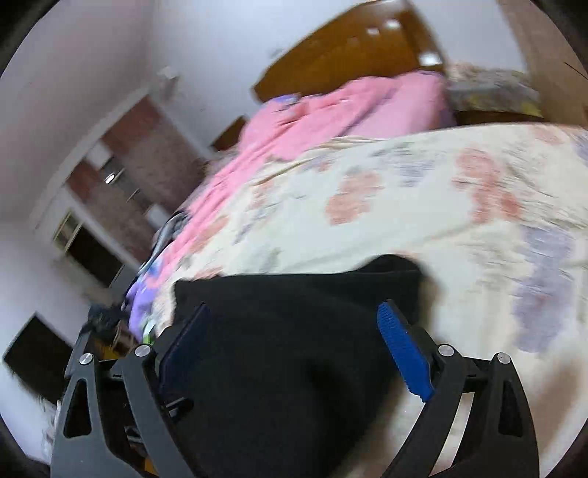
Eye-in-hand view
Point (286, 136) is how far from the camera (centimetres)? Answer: Depth: 113.6 centimetres.
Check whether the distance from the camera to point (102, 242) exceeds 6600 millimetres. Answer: No
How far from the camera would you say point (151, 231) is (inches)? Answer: About 145.0 inches from the camera.
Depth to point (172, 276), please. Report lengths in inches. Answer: Close to 22.8 inches.
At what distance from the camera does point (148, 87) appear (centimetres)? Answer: Roughly 289.8 centimetres.
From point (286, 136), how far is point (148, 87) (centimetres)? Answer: Approximately 410.2 centimetres.
